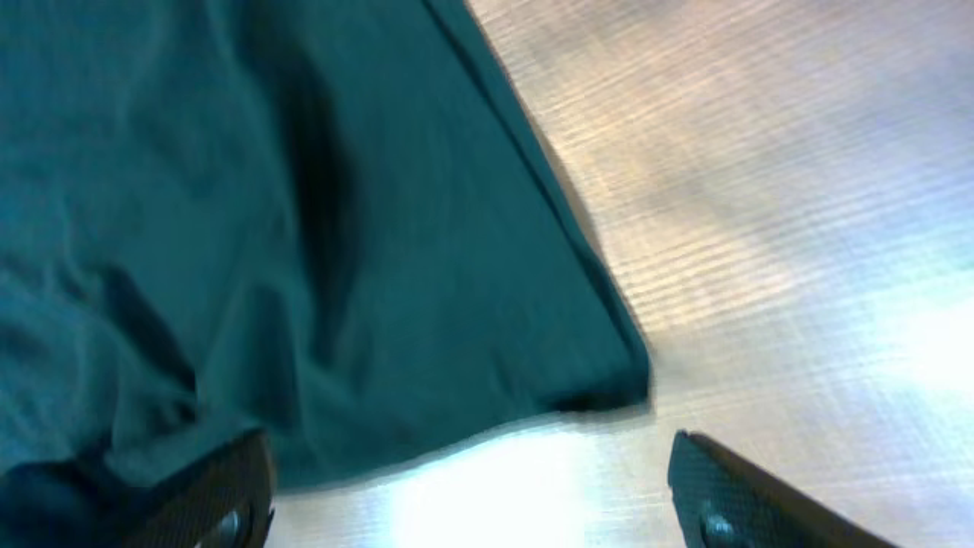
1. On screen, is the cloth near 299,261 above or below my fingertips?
above
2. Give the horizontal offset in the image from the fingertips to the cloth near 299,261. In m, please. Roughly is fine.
left: 0.08
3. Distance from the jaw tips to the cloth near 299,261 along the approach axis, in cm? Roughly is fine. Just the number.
13
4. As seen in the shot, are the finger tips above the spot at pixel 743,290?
no
